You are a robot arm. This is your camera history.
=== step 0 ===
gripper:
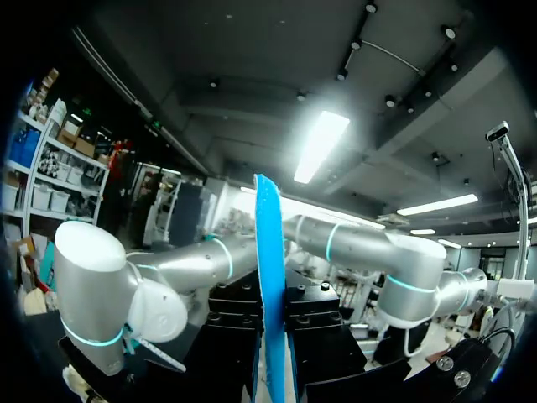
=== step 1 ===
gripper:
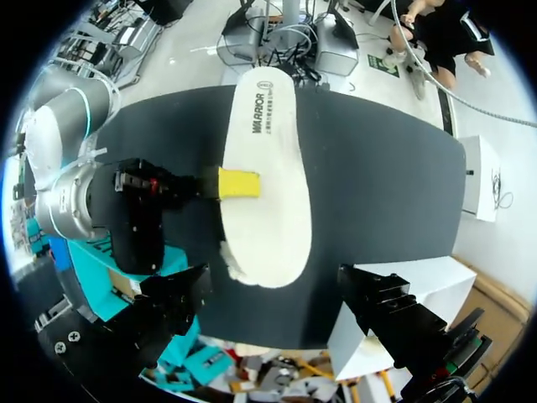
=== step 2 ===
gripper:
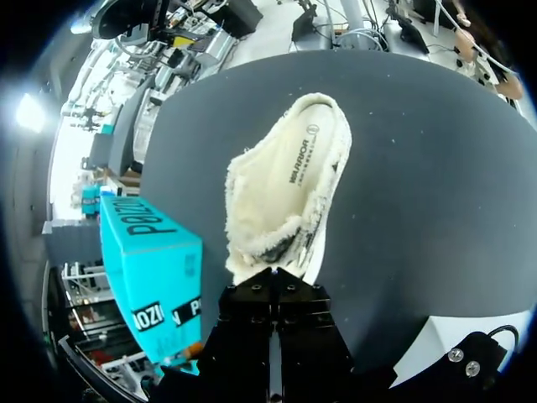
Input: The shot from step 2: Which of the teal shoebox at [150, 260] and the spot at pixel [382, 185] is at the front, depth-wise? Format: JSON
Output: {"answer": "spot at pixel [382, 185]"}
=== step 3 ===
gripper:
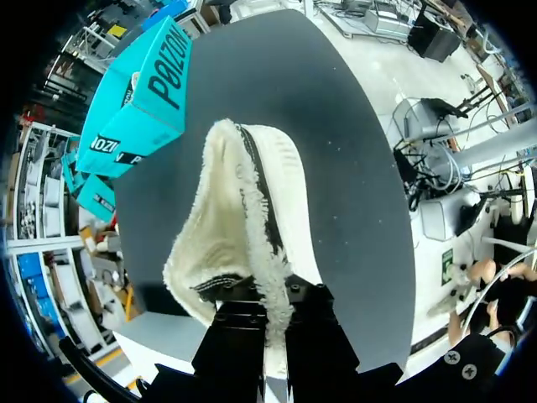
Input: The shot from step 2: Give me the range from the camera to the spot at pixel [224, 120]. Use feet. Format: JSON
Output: {"answer_ft": 0.9}
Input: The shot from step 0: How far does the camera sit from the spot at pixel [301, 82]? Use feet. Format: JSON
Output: {"answer_ft": 6.7}
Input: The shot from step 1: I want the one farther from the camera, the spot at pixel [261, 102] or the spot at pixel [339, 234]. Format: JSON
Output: {"answer": "spot at pixel [339, 234]"}
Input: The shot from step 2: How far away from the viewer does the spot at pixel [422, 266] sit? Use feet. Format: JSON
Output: {"answer_ft": 0.5}
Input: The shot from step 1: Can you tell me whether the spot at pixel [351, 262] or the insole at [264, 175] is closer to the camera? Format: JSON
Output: {"answer": "insole at [264, 175]"}
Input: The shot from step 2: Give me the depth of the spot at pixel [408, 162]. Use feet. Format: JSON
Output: {"answer_ft": 0.5}
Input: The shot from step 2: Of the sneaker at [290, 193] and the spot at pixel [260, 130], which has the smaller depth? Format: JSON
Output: {"answer": "sneaker at [290, 193]"}
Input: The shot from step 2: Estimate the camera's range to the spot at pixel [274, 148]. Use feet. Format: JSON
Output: {"answer_ft": 0.6}
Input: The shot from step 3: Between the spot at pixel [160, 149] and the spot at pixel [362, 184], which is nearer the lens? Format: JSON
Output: {"answer": "spot at pixel [362, 184]"}
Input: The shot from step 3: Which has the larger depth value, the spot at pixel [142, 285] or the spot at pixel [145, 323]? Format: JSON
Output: {"answer": "spot at pixel [142, 285]"}
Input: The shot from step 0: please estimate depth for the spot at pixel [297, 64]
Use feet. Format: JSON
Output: {"answer_ft": 5.6}
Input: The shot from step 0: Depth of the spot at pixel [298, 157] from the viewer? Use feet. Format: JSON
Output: {"answer_ft": 15.3}
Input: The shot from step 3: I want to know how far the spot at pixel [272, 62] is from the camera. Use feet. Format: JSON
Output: {"answer_ft": 0.9}
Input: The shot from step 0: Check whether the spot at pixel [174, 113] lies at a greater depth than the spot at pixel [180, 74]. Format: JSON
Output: {"answer": true}
